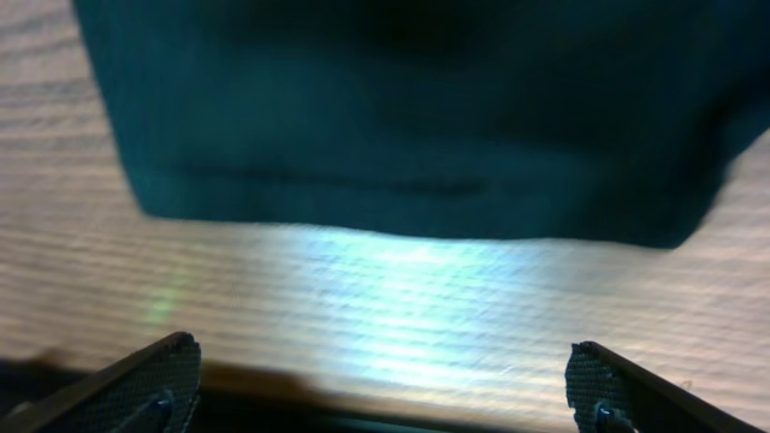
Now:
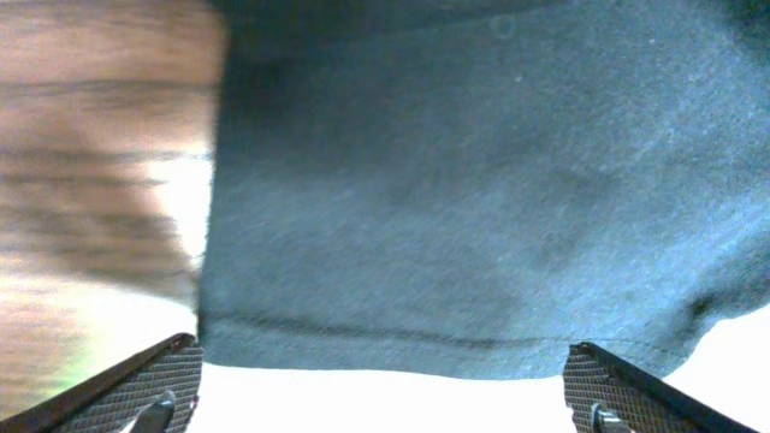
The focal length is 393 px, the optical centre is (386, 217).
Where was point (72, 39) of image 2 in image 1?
out of view
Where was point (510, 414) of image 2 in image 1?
[509, 307]
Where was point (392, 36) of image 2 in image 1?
out of view
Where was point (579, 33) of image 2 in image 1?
out of view
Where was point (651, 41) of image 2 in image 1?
out of view
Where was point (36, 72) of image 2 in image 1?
out of view
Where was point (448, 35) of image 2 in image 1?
out of view
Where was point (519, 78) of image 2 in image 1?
out of view
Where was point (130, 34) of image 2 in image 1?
out of view
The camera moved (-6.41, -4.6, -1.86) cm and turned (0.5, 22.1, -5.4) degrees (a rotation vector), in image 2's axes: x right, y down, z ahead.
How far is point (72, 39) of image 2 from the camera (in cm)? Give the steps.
Same point in image 1: out of view, so can't triangulate
Estimated depth ≈ 6.5 cm
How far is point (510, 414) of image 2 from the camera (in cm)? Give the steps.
Same point in image 1: (509, 307)
Lens distortion: small
Corrected for the turn = (509, 307) rotated by (-0.5, -22.1, 5.4) degrees = (345, 311)
Shift in x = 345 − 510 = -165 px
Pixels from centre = 345 − 386 = -41 px
Depth = (focal length × move right − pixels from centre × move ahead) / shift = (393 × (-6.41) − (-41) × (-1.86)) / (-165) = (-2519.13 − 76.26) / (-165) = -2595.39 / (-165) = 15.7 cm
